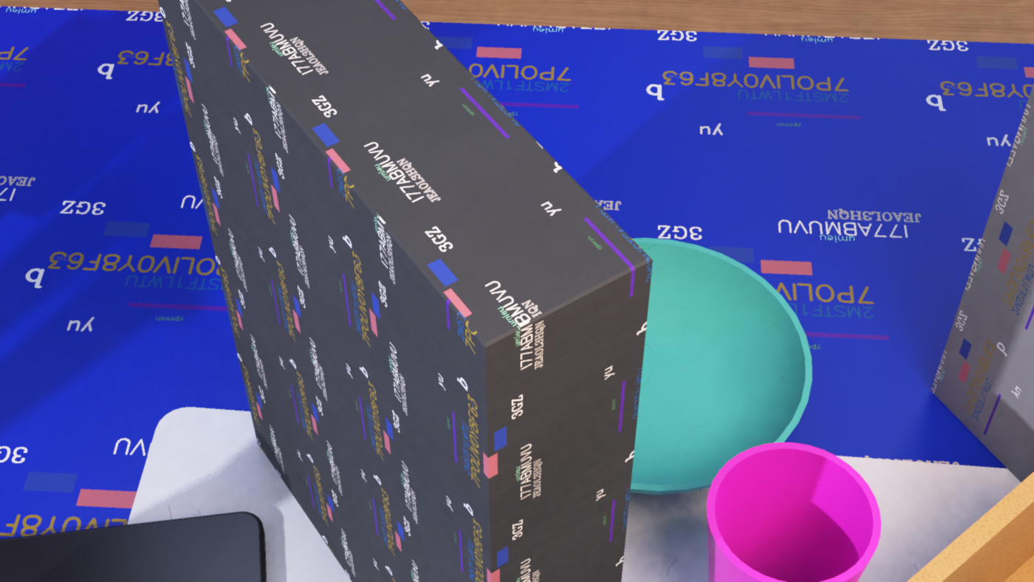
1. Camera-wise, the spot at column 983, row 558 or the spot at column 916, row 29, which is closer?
the spot at column 983, row 558
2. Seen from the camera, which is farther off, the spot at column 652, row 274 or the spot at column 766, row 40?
the spot at column 766, row 40
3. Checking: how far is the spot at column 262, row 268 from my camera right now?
about 22.0 inches
